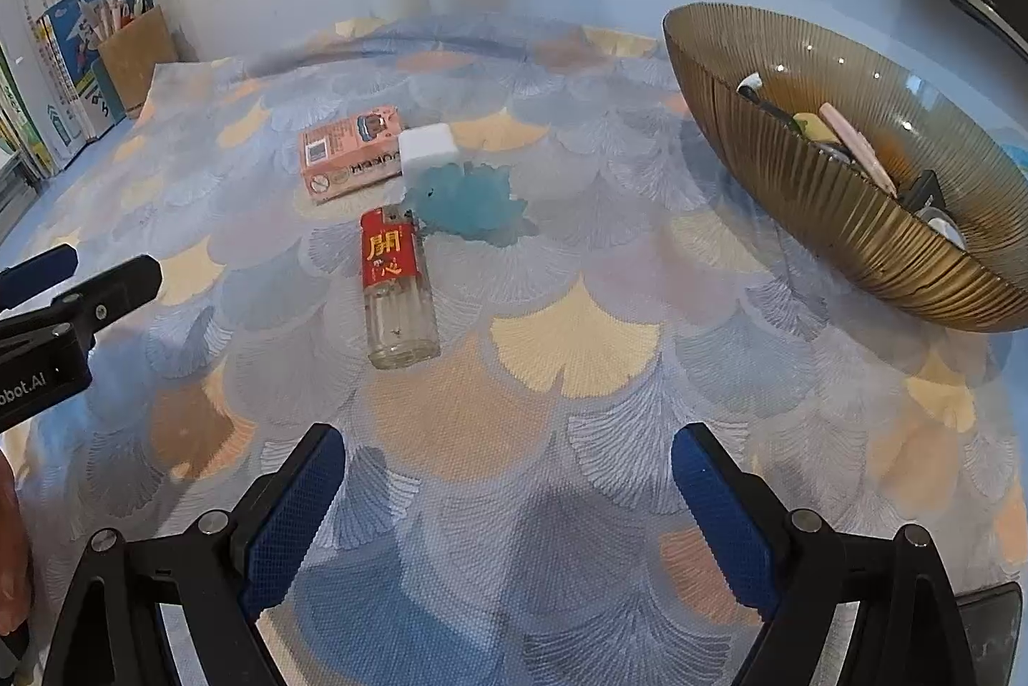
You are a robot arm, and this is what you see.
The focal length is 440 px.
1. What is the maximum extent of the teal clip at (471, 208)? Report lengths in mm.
52 mm
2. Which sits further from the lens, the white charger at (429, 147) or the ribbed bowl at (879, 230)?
the white charger
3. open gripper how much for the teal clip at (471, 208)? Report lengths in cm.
3.2 cm
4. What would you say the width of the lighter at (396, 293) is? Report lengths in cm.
2.3 cm
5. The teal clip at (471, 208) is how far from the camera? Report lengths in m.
0.177 m
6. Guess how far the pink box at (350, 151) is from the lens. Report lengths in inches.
7.8 in
